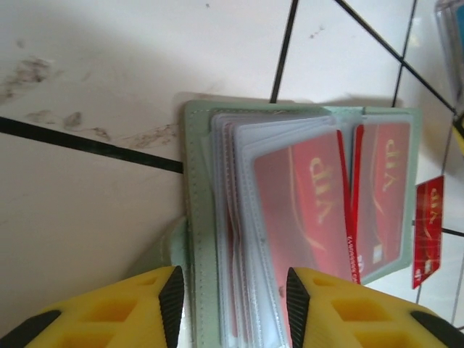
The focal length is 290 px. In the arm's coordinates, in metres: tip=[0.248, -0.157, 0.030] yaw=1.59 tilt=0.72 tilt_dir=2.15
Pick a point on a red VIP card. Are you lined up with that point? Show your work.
Red VIP card: at (429, 199)
Spot straight below the gripper: (209, 264)
Error right in the image ≈ 0.207 m
Error up in the image ≈ 0.001 m
Image right, in the arm's axes = (cos(yaw), sin(yaw)) = (cos(1.59), sin(1.59)) = (-0.019, 1.000)
Image up, in the arm's axes = (-sin(yaw), cos(yaw)) = (-1.000, -0.019)
Move = error right × image right + error up × image up = 0.207 × (-0.019, 1.000) + 0.001 × (-1.000, -0.019) = (-0.005, 0.207) m
Target = tip + move = (0.248, -0.157) + (-0.005, 0.207) = (0.243, 0.050) m
Distance to move = √((-0.005)² + 0.207²) = 0.207 m
Lined up (within 0.02 m)? 0.207 ≥ 0.02, so no
